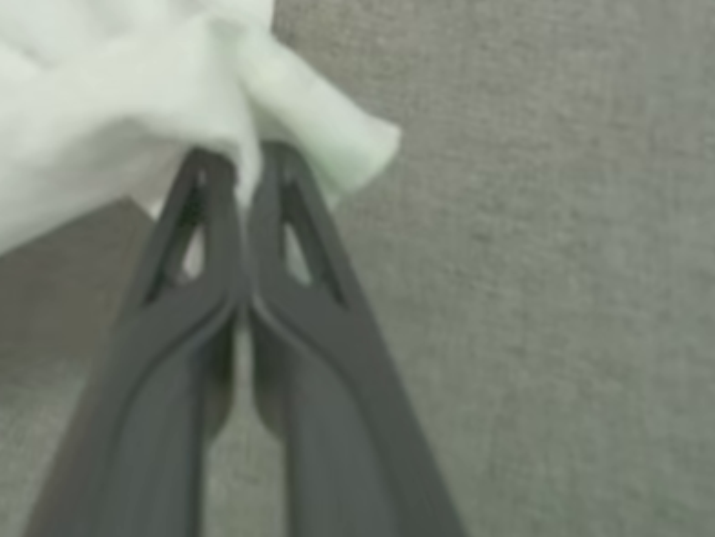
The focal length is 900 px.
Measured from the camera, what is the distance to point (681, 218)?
18.2 centimetres

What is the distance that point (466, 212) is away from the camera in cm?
17.6

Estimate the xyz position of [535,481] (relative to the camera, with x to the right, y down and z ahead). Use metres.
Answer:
(0.029, 0.034, 0.158)

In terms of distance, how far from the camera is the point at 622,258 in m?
0.18

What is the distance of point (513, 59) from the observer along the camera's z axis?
0.632 ft

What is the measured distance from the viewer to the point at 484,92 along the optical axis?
188 millimetres

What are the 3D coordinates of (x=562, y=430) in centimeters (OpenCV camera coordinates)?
(3.4, 2.6, 16.2)

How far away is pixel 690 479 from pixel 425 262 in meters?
0.06

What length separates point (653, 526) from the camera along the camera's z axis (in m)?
0.16

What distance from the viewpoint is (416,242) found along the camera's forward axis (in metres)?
0.17

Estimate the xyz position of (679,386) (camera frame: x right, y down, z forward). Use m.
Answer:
(0.055, 0.019, 0.168)

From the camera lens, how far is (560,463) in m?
0.16

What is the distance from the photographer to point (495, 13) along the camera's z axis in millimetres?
198
